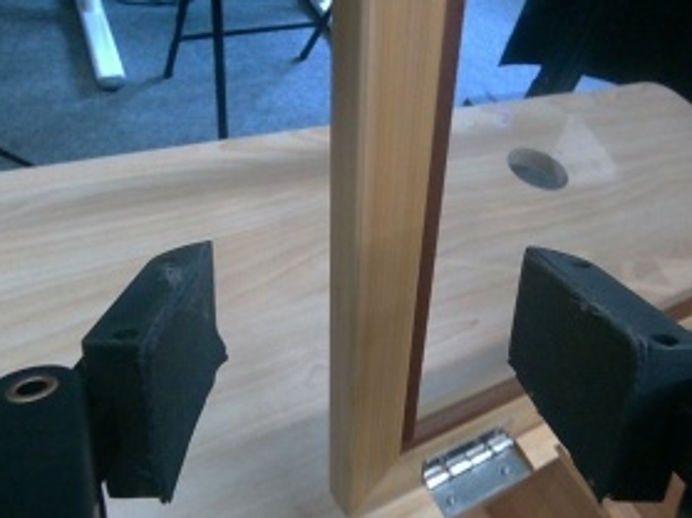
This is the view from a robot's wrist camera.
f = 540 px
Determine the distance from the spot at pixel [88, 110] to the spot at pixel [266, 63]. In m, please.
0.500m
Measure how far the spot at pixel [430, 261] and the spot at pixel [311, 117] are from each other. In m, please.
1.305m
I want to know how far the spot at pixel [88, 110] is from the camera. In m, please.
1.247m
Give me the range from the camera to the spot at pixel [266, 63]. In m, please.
1.495m
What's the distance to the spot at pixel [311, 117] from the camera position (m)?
1.379m
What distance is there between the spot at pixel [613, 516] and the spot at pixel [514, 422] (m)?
0.045m
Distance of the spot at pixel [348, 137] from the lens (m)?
0.107m
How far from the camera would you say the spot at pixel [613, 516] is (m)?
0.185m
